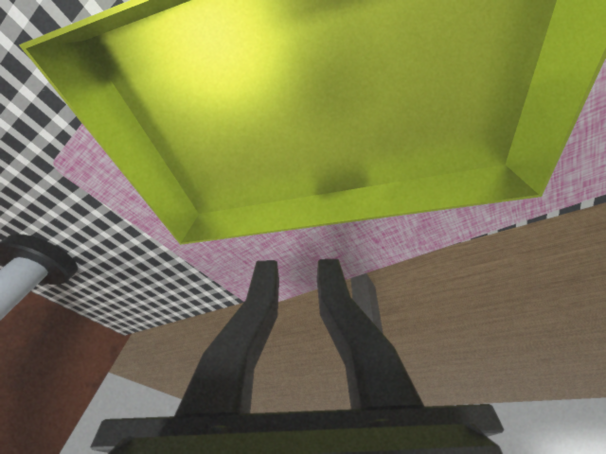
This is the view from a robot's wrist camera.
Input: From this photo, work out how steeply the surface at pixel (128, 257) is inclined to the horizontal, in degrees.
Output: 0
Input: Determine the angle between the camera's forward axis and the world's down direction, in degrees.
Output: 42
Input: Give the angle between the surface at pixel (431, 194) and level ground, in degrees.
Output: 90
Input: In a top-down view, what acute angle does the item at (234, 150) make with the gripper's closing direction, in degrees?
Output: 14
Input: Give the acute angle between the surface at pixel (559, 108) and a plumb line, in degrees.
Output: 0
